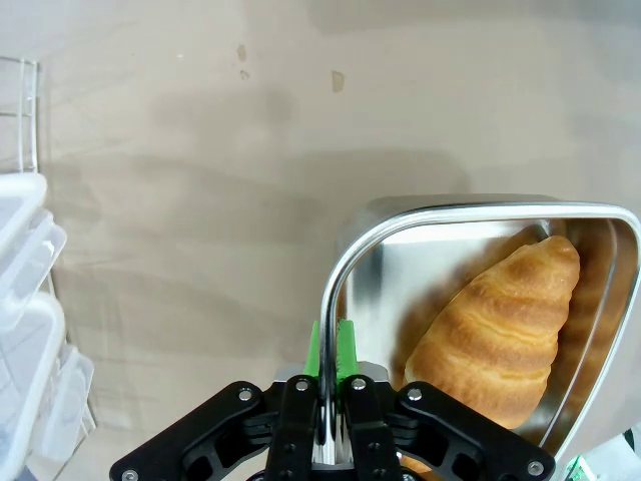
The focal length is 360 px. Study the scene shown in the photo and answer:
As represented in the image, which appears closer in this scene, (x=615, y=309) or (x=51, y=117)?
(x=615, y=309)

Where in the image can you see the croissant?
[500,332]

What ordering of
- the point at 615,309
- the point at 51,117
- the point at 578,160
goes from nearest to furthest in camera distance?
the point at 615,309 < the point at 51,117 < the point at 578,160

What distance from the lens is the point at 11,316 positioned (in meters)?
0.10

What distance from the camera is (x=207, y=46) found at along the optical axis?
0.19 meters

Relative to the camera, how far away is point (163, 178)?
0.673ft

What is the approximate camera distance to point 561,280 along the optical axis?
14.6 centimetres

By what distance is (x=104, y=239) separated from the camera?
0.21m

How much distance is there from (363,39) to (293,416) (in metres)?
0.20

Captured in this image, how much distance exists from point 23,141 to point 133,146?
0.314 feet

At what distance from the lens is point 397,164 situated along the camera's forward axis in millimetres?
214

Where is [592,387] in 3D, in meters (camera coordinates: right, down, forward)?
(0.148, 0.080, 0.146)

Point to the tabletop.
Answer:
(200, 151)

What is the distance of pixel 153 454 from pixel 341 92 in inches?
7.75

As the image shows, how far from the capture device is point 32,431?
115mm

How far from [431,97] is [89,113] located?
216mm

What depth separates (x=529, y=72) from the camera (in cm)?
20.3

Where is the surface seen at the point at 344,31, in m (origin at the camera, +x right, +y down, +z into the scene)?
(0.014, -0.124, 0.191)

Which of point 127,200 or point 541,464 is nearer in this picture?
point 541,464
